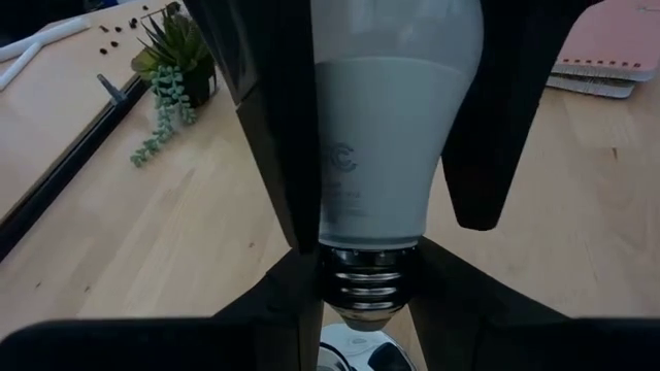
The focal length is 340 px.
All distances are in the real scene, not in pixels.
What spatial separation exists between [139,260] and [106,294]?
4.1 cm

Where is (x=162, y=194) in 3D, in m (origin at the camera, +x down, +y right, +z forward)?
(0.006, -0.199, 0.389)

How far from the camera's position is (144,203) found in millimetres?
387

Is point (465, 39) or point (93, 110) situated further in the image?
point (93, 110)

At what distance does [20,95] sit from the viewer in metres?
0.746

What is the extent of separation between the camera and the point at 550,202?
0.838ft

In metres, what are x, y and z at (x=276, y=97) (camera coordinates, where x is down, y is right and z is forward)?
(-0.019, -0.011, 0.069)

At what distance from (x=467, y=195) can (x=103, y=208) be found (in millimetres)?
439

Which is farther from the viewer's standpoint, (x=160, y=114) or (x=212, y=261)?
(x=160, y=114)

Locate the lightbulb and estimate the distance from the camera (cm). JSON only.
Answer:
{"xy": [387, 155], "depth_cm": 8.2}

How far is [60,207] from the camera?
0.426 m

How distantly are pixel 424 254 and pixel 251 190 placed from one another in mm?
289

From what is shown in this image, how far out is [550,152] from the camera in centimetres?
28.5

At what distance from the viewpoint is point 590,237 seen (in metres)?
0.232

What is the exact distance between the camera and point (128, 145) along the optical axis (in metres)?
0.479

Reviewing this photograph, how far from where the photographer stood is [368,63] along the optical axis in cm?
7.1

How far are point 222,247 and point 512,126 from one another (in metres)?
0.284

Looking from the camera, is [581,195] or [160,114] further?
[160,114]
